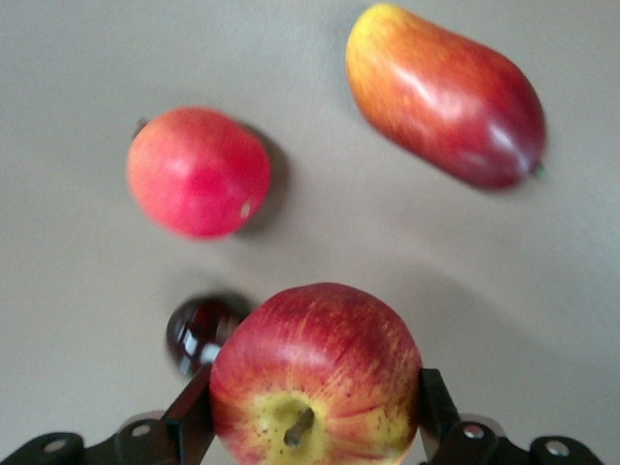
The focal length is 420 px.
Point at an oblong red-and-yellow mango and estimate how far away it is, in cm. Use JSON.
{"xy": [447, 95], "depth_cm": 19.7}
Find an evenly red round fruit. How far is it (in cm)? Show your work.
Location: (199, 172)
Opposite edges: (138, 134), (257, 210)
Size in pixels = sqrt((257 - 138)^2 + (210 - 134)^2) = 141 px
Physical size: about 7.6 cm
Distance = focal length * physical size / size in pixels = 420 * 7.6 / 141 = 22.6 cm
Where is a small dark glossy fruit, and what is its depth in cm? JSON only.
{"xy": [199, 330], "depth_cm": 26.2}
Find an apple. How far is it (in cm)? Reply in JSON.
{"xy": [315, 384], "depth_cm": 11.9}
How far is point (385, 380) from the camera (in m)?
0.122
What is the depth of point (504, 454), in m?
0.105
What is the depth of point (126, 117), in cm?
29.3
